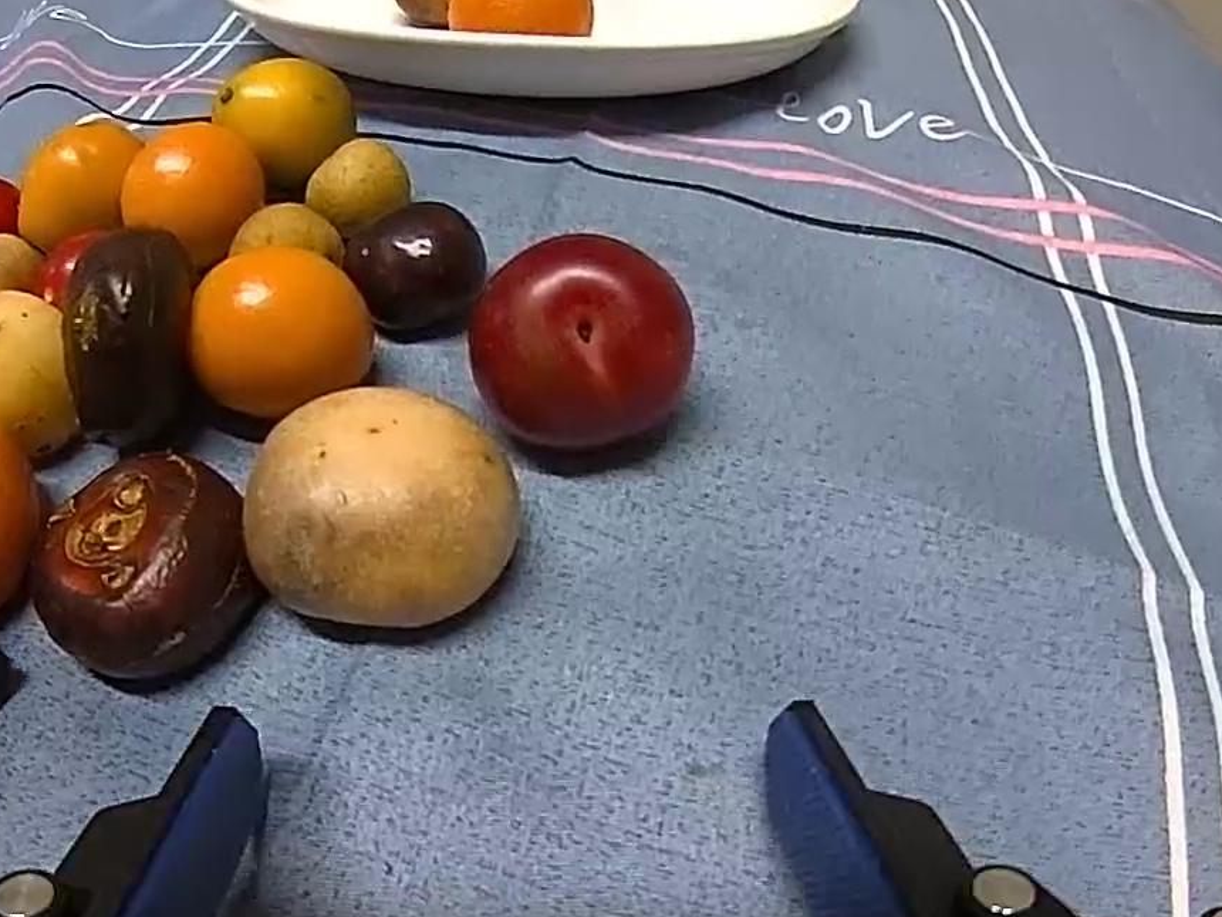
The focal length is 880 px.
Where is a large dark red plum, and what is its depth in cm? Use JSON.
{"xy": [580, 339], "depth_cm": 14.8}
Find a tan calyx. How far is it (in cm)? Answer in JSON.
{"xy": [110, 531], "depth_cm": 13.5}
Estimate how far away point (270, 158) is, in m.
0.217
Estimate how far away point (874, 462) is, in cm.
16.6
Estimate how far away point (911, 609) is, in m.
0.146
